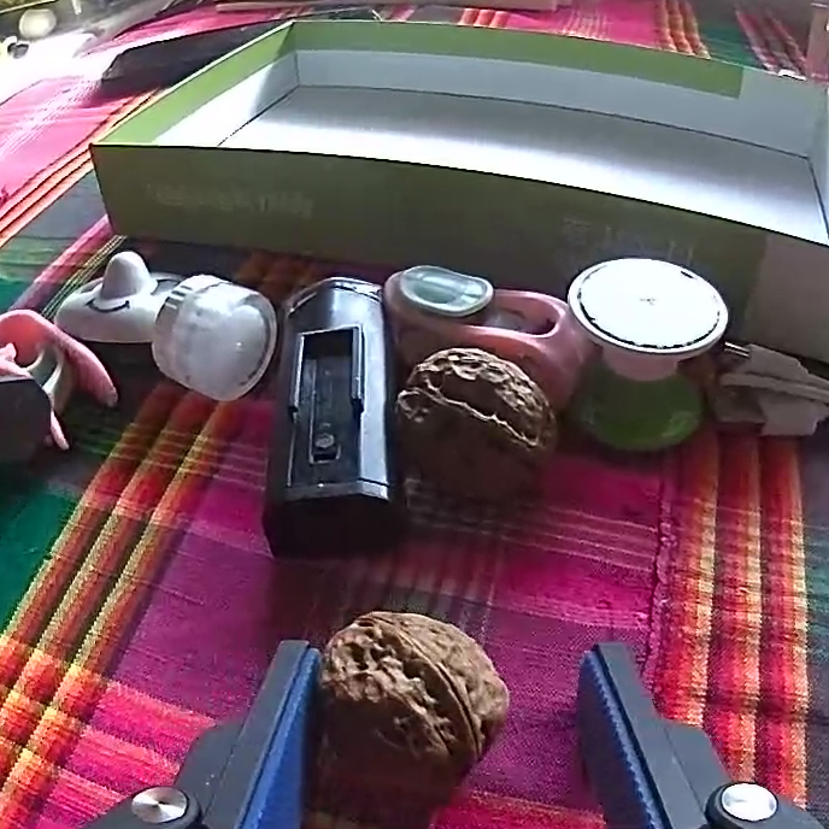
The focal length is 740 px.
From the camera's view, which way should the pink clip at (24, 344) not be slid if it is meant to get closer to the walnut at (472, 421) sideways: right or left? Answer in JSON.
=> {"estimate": "left"}
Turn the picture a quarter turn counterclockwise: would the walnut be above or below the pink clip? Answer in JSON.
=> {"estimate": "above"}
